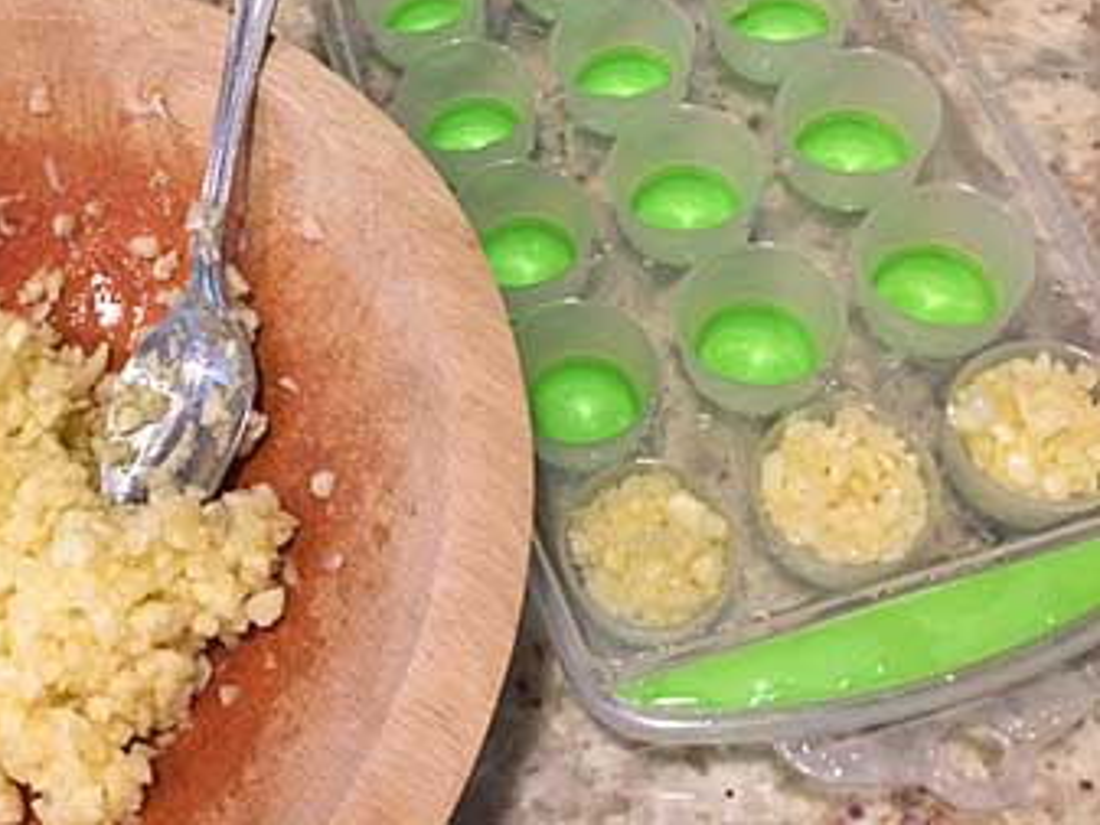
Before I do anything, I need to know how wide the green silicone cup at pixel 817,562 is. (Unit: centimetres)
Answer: approximately 3.6 centimetres
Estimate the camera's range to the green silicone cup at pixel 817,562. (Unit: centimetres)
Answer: approximately 47.4 centimetres
